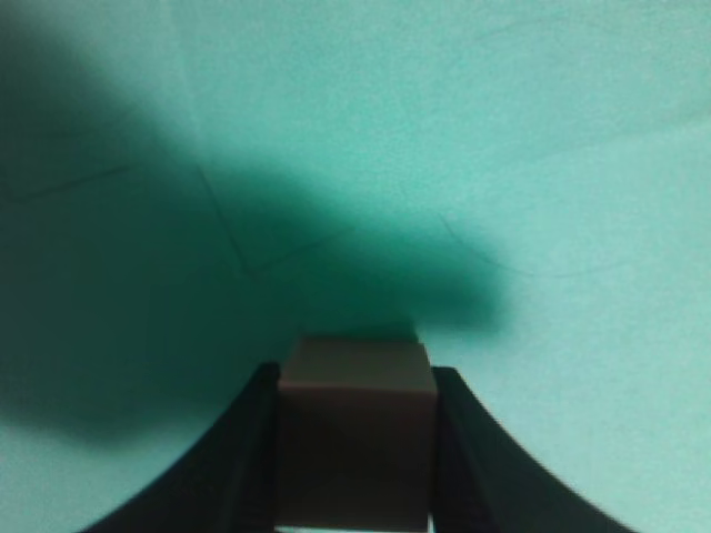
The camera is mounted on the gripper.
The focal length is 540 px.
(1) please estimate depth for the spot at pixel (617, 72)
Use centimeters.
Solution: 12.1 centimeters
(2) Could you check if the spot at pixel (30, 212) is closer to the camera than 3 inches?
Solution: nope
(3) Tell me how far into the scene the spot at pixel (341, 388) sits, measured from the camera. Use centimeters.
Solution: 10.1 centimeters
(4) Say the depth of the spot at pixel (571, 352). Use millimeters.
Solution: 131 millimeters
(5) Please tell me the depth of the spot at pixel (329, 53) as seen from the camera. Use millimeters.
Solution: 121 millimeters
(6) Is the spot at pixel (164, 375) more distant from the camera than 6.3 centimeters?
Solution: yep
